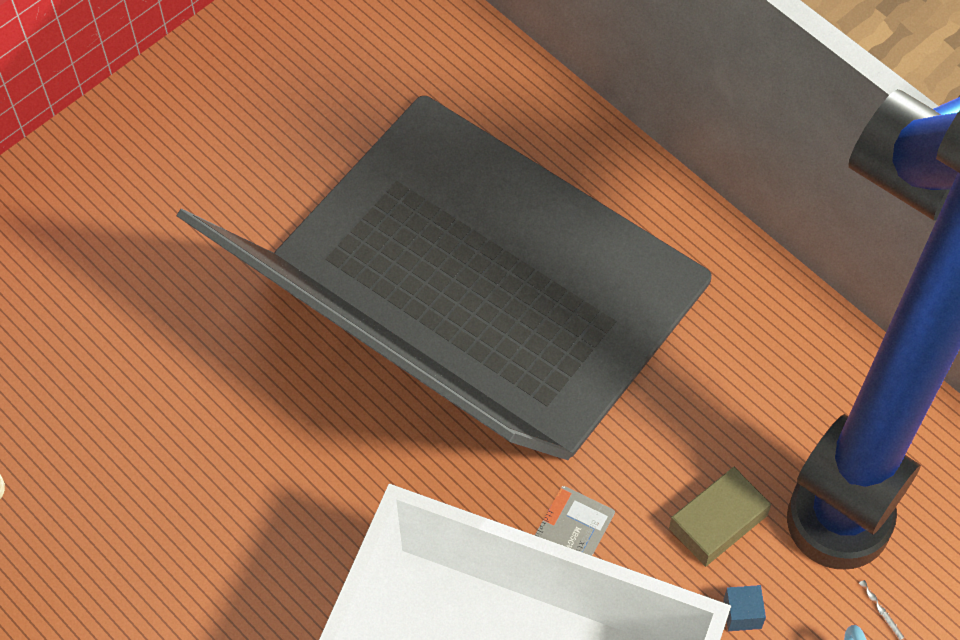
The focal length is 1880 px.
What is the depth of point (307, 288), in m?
1.617
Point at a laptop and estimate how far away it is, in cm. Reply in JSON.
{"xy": [484, 278], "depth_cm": 179.9}
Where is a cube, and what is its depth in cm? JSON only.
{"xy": [745, 608], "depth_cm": 162.1}
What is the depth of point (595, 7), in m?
1.805
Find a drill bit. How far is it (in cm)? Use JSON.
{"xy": [883, 612], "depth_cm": 164.5}
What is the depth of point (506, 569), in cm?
161.8
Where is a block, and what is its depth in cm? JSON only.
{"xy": [719, 516], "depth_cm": 166.2}
